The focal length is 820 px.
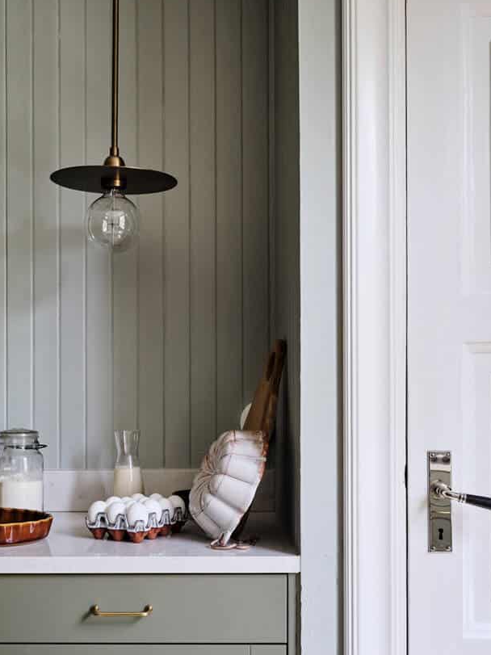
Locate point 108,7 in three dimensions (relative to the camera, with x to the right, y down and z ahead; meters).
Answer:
(-0.36, -0.84, 2.21)

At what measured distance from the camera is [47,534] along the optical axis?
179cm

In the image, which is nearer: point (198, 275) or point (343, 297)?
point (343, 297)

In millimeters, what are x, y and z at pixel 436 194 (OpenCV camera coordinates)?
(377, -262, 1661)

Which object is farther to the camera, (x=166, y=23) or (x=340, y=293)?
(x=166, y=23)

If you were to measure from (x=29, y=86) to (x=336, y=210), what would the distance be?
3.28ft

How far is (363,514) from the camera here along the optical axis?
5.27ft

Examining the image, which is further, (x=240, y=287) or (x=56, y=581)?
(x=240, y=287)

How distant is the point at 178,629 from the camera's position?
62.1 inches

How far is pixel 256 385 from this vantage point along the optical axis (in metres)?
2.15

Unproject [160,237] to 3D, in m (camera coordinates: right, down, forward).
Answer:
(-0.23, -0.23, 2.17)

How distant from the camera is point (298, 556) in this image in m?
1.60

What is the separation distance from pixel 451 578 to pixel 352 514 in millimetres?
238

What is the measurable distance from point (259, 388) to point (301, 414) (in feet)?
0.81

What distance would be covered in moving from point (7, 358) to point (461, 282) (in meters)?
1.17

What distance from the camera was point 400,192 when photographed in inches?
65.3

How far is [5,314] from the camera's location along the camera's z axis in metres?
2.14

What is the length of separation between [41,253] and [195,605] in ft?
3.40

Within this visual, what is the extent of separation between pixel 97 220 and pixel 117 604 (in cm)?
80

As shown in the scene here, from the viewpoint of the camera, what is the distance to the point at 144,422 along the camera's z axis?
7.00 ft

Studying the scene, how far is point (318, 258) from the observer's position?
1.65 meters
